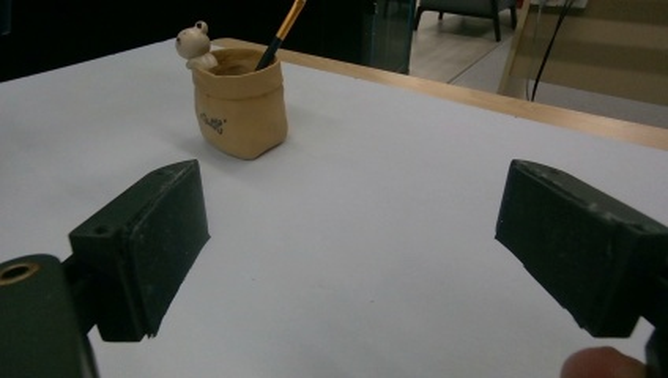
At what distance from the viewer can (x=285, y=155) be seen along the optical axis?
31.1 cm

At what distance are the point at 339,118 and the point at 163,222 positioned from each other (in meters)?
0.306

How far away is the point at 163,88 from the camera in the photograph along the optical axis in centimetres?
44.2

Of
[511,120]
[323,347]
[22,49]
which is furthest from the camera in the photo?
[22,49]

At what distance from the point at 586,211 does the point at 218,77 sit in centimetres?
25.2

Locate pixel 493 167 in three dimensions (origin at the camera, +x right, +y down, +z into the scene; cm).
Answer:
(13.6, -1.8, 28.8)

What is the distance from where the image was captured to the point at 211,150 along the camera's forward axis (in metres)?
0.320

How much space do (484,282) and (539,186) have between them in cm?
13.2

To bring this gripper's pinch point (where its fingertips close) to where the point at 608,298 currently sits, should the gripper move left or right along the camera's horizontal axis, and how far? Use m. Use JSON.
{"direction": "right", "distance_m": 0.045}

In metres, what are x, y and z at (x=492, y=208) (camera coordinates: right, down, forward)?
(0.115, 0.015, 0.248)

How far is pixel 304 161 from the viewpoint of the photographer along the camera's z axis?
0.303m

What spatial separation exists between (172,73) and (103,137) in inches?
7.28

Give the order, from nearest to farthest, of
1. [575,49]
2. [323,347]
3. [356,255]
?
1. [323,347]
2. [356,255]
3. [575,49]

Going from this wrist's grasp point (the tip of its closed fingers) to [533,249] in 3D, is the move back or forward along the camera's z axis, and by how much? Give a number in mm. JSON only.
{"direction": "back", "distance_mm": 26}

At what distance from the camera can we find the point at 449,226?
0.769 feet

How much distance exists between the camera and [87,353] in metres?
0.046

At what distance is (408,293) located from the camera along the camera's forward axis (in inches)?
7.60

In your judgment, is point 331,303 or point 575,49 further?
point 575,49

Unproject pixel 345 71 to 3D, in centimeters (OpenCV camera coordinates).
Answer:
(1.9, -18.1, 52.9)

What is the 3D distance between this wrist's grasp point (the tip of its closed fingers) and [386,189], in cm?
16.0

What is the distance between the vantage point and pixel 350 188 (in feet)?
0.890

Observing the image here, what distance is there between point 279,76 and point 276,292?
0.582 ft

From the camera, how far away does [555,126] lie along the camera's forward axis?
0.345 m

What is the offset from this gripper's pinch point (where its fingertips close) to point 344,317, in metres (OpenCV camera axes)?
(-0.003, 0.062, 0.070)

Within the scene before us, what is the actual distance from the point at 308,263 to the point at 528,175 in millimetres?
150

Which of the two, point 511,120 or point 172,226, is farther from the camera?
point 511,120

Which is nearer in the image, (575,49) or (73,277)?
(73,277)
